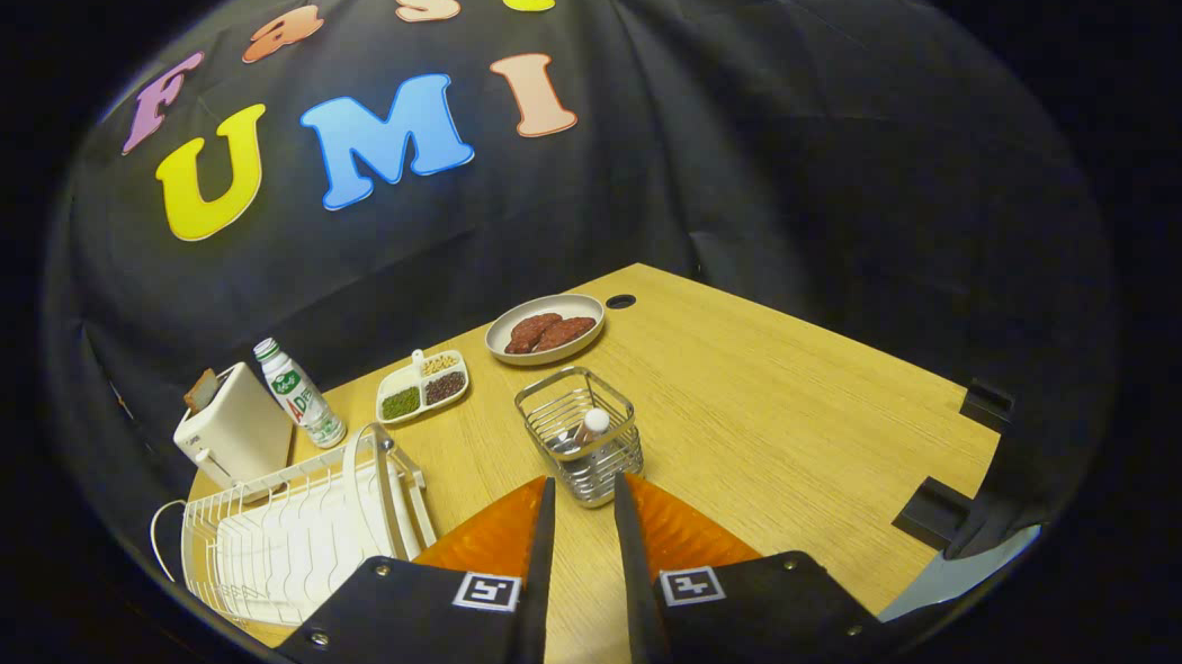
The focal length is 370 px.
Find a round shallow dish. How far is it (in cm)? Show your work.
Location: (571, 305)
Edge pixels: (488, 349), (604, 310)
Size in pixels = √((604 − 488)² + (349 − 310)²) = 122 px
True size ≈ 19.7 cm
Depth = focal length × true size / size in pixels = 370 × 19.7 / 122 = 59.7 cm
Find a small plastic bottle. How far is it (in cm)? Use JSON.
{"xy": [296, 392], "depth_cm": 37.5}
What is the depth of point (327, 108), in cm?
51.1
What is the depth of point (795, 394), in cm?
33.9
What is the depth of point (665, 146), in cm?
91.9
